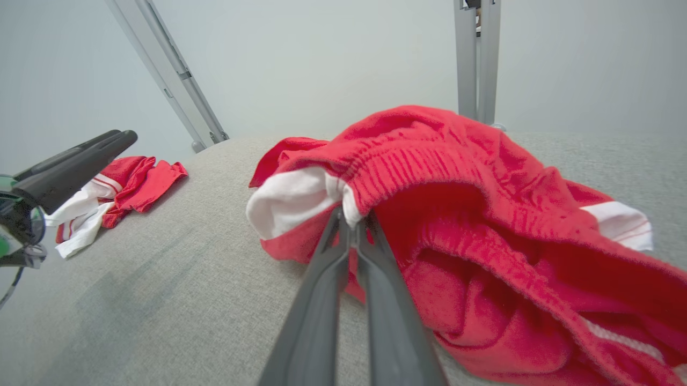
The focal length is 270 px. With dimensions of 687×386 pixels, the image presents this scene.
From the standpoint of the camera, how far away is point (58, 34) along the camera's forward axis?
70.6 centimetres

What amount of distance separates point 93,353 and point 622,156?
48.4cm

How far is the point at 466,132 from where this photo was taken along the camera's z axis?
0.420 ft

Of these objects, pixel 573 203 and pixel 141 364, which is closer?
pixel 573 203

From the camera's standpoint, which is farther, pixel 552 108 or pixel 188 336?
pixel 552 108

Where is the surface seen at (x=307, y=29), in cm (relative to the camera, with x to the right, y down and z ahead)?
(-9.1, -41.4, 66.3)

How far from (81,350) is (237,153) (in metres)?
0.333

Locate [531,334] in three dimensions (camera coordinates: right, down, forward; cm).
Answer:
(7.8, 5.9, 10.8)

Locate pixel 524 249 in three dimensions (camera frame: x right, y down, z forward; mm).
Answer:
(78, 25, 112)

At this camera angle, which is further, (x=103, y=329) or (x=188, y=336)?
(x=103, y=329)

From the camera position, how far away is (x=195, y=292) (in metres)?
0.223

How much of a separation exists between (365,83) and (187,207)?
0.513m

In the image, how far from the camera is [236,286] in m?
0.214

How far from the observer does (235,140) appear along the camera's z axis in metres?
0.555

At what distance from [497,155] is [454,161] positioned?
4.4 centimetres

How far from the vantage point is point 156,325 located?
0.210 m

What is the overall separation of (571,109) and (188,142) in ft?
3.945

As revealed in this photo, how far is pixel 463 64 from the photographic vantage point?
53.5cm

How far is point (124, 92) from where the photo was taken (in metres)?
0.863

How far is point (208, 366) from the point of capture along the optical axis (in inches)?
6.66

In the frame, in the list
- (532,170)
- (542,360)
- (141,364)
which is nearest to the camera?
(542,360)

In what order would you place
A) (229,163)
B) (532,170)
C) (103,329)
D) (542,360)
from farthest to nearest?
(229,163) → (103,329) → (532,170) → (542,360)

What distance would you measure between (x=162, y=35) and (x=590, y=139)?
4.073 ft
